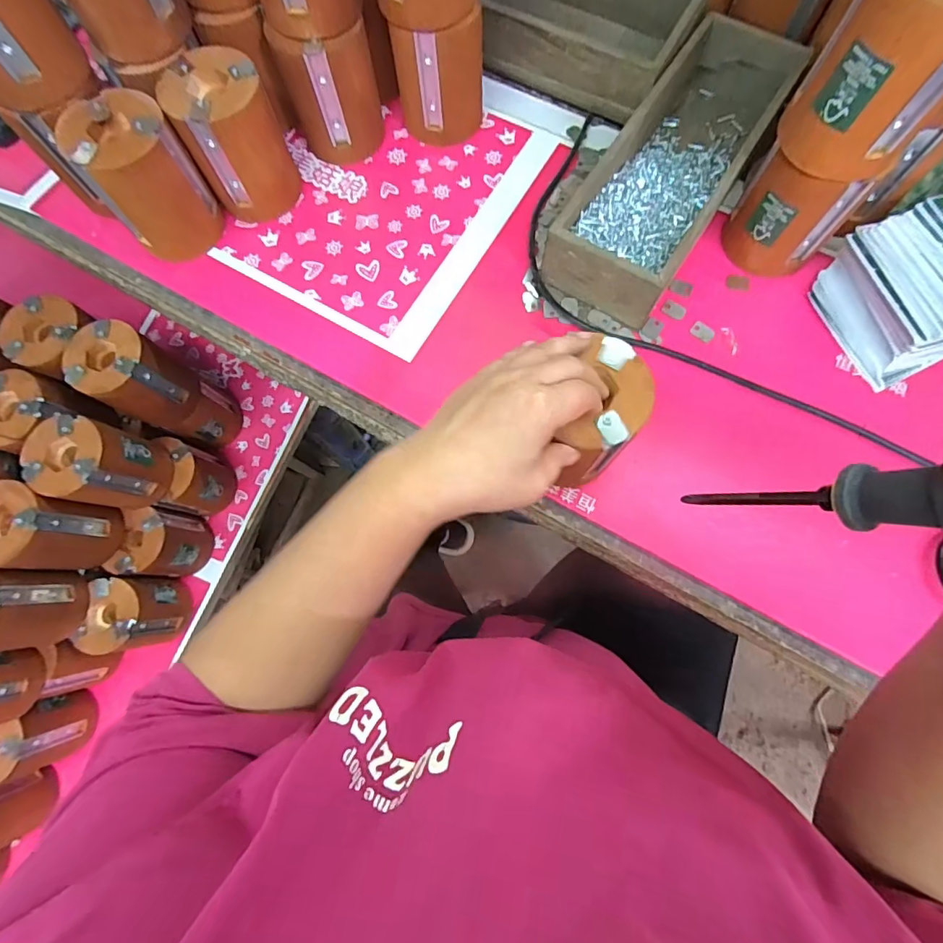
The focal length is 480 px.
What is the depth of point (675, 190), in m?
0.390
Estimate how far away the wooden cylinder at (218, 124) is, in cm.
41.9
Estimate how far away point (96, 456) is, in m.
0.453
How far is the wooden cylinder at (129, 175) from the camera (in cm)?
40.8
